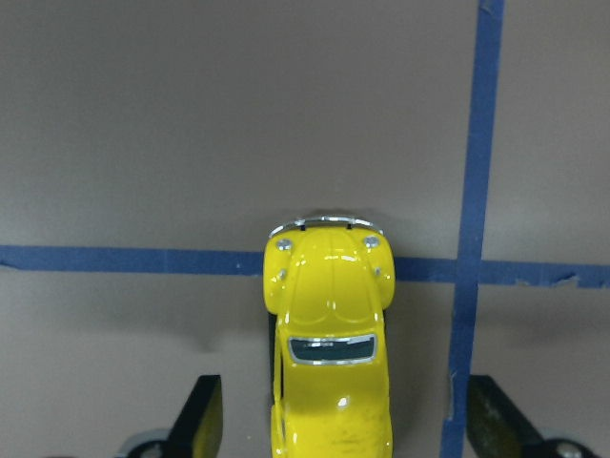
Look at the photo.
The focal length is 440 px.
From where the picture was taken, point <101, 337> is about 177mm away.
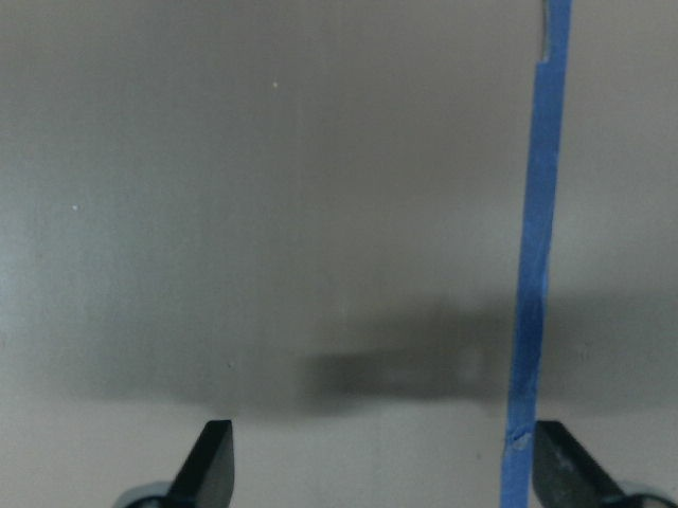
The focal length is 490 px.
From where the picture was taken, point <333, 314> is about 170mm away.
